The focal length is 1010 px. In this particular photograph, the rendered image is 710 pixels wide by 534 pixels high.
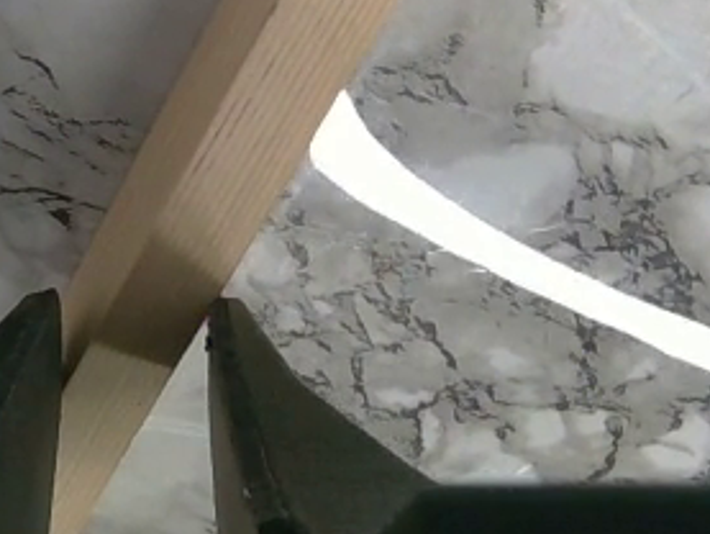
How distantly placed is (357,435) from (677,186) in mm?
113

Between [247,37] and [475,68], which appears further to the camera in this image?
[475,68]

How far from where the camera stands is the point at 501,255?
0.606 feet

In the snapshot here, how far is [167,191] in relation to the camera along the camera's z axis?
13.8cm

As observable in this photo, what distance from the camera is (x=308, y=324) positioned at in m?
0.178

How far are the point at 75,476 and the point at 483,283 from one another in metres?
0.079

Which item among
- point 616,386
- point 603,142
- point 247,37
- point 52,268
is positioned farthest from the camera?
point 616,386

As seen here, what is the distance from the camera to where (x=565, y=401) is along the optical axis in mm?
210

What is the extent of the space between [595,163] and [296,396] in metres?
0.094

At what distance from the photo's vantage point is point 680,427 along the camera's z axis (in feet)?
0.741

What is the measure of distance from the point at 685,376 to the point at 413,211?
7.8cm

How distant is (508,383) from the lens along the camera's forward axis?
0.664 ft

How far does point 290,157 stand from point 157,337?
34mm

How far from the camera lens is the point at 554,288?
0.193m

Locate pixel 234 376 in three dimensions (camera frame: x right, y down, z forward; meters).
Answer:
(-0.013, 0.012, 0.110)

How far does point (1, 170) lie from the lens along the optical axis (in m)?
0.143

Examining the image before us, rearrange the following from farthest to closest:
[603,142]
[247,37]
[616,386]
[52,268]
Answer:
[616,386]
[603,142]
[52,268]
[247,37]

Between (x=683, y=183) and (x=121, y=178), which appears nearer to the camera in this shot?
(x=121, y=178)

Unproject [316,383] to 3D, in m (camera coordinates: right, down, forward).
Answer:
(-0.007, 0.021, 0.186)

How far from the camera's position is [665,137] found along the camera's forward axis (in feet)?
0.599

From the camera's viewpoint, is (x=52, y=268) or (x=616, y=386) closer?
(x=52, y=268)

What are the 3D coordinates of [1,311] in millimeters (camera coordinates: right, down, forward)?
(-57, 7, 156)
